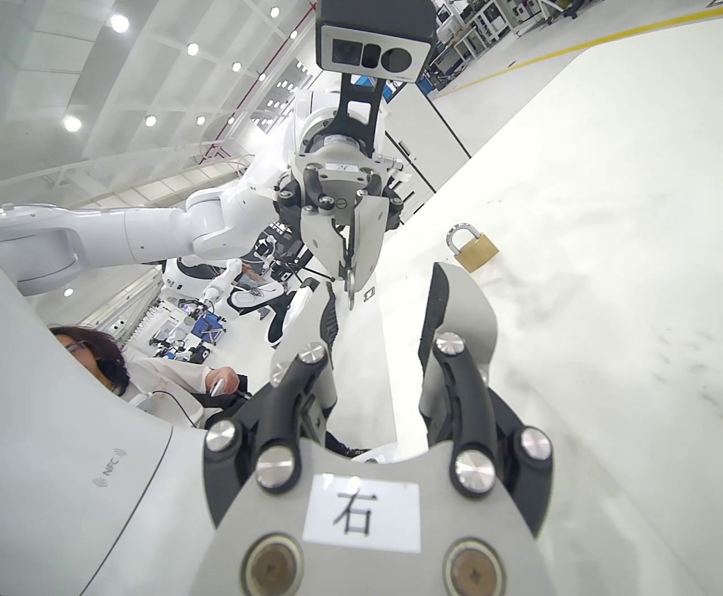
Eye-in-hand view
Next, the distance between the surface at (549, 255) and the surface at (493, 188).
(A) 0.13 metres (B) 0.31 metres (C) 0.20 metres (D) 0.48 metres
(C) 0.20 metres
is the surface at (669, 314) closer than 0.37 metres to the camera
(A) No (B) Yes
(B) Yes
Depth of the surface at (493, 188) from the viewer?
(A) 3.63 metres (B) 1.78 metres (C) 0.43 metres (D) 0.88 metres
(C) 0.43 metres
How far away from the viewer does the surface at (107, 186) sit?
(A) 8.01 metres (B) 4.05 metres (C) 15.83 metres (D) 31.29 metres
(B) 4.05 metres
